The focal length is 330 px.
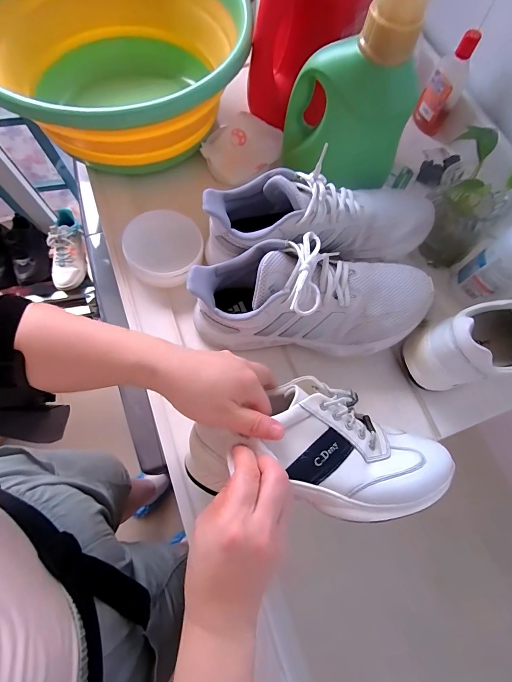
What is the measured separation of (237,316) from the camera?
1.137 feet

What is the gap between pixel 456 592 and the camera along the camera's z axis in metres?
0.688

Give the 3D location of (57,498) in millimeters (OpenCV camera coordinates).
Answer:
(-223, 176, 370)

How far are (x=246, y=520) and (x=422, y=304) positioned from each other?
28.9cm

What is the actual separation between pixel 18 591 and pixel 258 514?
0.686ft

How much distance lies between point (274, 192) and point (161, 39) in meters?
0.431

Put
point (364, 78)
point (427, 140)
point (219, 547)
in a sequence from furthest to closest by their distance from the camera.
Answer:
point (427, 140) > point (364, 78) > point (219, 547)

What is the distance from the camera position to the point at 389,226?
38.2 cm

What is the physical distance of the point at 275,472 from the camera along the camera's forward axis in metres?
0.258

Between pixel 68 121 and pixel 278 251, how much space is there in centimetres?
27.4

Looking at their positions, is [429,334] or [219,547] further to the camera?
[429,334]

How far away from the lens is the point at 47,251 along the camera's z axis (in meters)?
1.202

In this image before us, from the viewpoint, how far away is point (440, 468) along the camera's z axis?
316mm

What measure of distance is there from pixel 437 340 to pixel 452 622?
652mm

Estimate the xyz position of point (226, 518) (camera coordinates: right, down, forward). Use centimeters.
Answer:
(-2.1, 12.6, 23.4)

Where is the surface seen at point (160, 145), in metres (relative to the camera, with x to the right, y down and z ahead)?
(-0.128, -0.264, 0.445)

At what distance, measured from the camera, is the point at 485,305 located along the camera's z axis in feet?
1.201

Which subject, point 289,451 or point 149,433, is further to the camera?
point 149,433

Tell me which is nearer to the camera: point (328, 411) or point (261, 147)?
point (328, 411)

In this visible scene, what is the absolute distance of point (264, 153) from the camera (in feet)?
1.663

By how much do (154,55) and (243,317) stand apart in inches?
21.33

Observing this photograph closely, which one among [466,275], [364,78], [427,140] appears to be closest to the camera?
[364,78]

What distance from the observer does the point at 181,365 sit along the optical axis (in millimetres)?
267
